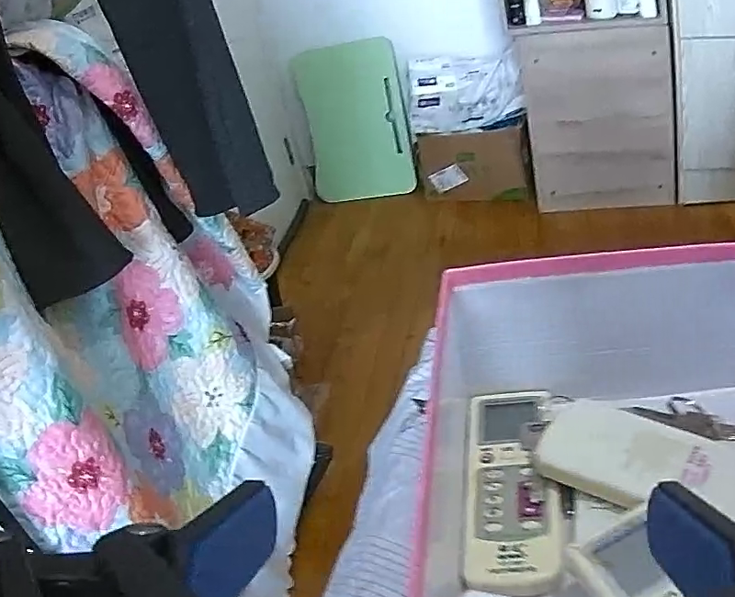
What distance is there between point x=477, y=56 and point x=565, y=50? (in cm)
38
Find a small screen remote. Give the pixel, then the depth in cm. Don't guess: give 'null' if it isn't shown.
x=634, y=571, 26 cm
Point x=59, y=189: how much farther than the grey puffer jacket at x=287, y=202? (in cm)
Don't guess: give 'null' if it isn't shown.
null
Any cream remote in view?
yes
